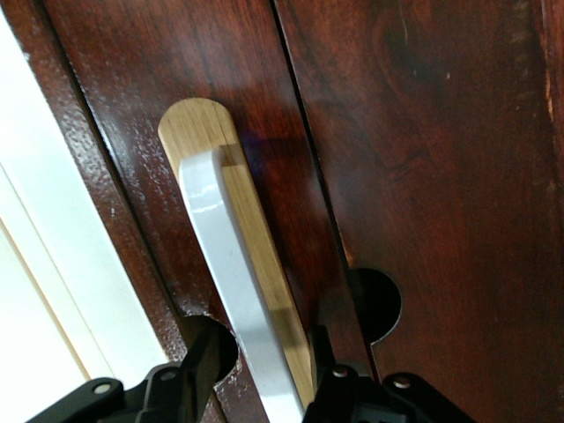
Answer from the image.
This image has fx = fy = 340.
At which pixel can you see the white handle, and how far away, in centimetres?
(225, 256), 11.8 centimeters
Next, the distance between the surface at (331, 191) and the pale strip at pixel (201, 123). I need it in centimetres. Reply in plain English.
The direct distance between the surface at (331, 191) and the pale strip at pixel (201, 123) works out to 6.0 centimeters.
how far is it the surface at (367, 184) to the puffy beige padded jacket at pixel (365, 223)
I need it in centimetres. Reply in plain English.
I can't see the puffy beige padded jacket here.
